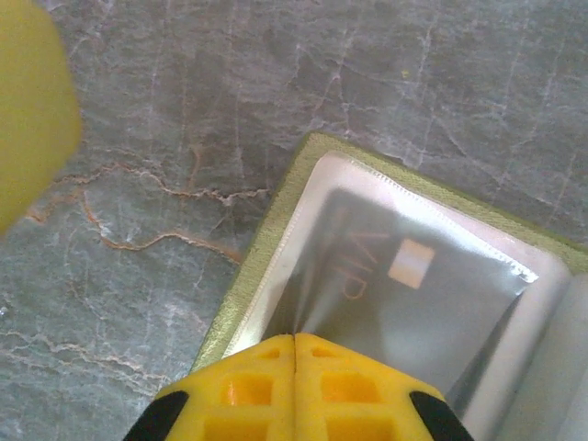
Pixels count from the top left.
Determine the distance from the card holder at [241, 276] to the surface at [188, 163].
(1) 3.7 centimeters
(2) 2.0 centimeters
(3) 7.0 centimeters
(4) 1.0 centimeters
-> 1
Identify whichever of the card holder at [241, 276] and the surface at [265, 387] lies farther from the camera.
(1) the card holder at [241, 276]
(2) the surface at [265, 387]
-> 1
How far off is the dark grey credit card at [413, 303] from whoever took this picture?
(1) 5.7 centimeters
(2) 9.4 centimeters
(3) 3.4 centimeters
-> 2
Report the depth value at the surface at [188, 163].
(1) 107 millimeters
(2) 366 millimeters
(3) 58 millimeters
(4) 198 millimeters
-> 1
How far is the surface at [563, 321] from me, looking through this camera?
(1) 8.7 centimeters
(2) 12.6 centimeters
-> 1
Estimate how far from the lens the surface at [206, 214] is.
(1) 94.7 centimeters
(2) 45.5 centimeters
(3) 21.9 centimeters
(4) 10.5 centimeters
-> 4
